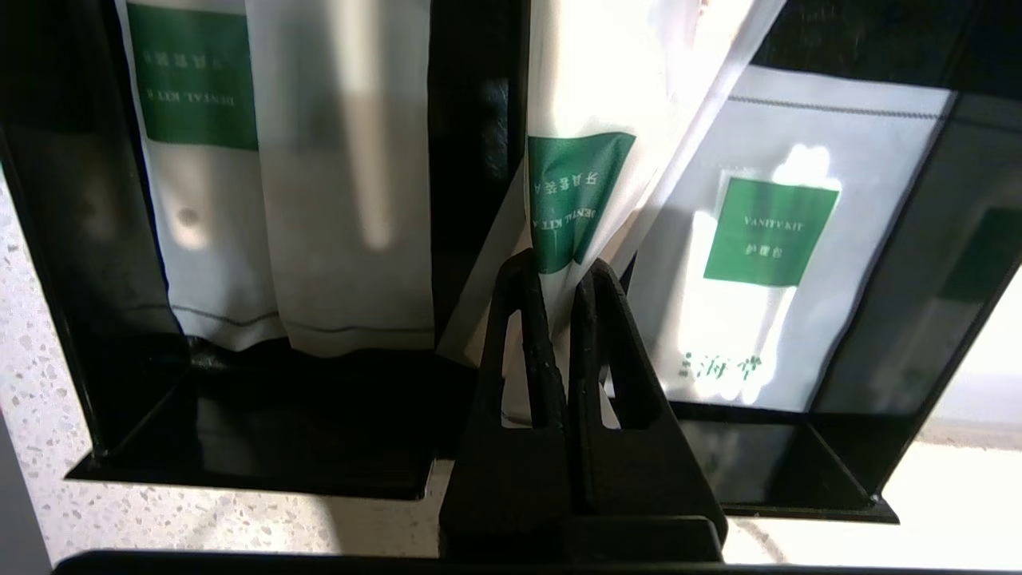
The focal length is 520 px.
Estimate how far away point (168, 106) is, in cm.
11.7
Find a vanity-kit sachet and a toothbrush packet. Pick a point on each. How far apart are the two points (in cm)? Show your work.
Vanity-kit sachet: pixel (766, 239), depth ≈ 13.7 cm
Toothbrush packet: pixel (579, 192), depth ≈ 11.9 cm
Gap in the image plane ≈ 5.3 cm
Depth gap = 13.7 - 11.9 = 1.8 cm
Distance = sqrt(gap in the image plane^2 + depth gap^2) = sqrt(5.3^2 + 1.8^2) = 5.6 cm
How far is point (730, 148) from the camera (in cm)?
12.8
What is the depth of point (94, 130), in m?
0.114
